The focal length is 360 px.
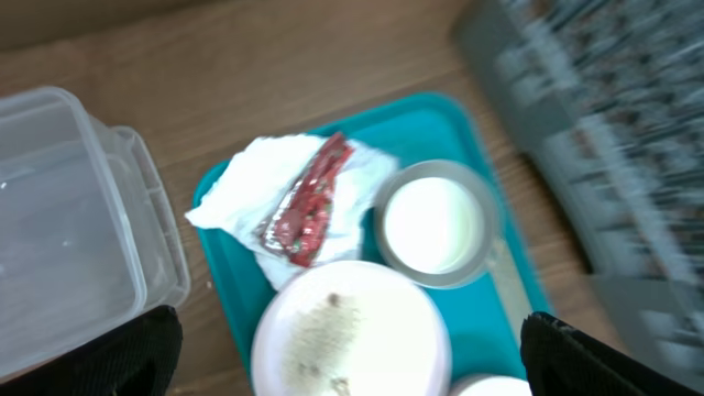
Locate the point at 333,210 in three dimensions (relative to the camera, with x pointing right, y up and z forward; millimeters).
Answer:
(-20, -12, 353)

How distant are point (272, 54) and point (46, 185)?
0.860 feet

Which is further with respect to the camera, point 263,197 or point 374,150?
point 374,150

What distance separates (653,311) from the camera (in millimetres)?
331

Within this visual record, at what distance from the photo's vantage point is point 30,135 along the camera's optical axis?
298 millimetres

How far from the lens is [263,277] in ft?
1.18

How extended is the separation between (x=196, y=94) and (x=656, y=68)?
0.53m

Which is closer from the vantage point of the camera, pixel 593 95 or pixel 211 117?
pixel 211 117

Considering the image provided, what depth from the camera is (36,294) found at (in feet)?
1.11

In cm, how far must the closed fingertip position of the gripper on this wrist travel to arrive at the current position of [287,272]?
25.6

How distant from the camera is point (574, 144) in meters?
0.33

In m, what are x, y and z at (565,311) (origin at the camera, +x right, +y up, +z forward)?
(0.232, -0.124, 0.389)

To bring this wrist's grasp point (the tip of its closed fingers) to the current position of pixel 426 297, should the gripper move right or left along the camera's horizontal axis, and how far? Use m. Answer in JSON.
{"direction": "right", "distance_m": 0.071}

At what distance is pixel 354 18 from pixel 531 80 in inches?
8.16

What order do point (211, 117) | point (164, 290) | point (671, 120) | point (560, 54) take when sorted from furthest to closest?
point (671, 120) → point (211, 117) → point (164, 290) → point (560, 54)

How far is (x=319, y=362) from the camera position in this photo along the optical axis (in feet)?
1.14

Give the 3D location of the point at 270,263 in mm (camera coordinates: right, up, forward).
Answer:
(-80, -61, 338)

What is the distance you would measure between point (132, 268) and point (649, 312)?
45.1 cm

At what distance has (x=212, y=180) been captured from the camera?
359mm

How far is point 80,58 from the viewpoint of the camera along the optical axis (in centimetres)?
37.5

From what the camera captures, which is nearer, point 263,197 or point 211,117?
point 263,197

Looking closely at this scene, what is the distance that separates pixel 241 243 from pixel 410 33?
0.30 metres

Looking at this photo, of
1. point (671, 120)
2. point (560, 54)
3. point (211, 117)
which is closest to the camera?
point (560, 54)

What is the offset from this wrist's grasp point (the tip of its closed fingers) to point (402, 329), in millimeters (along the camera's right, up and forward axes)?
(48, -97, 262)

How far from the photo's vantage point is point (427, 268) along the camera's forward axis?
0.29 meters

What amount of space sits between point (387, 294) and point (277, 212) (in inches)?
5.30

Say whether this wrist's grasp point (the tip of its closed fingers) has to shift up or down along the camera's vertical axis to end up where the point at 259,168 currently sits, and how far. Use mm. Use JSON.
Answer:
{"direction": "up", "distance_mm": 63}
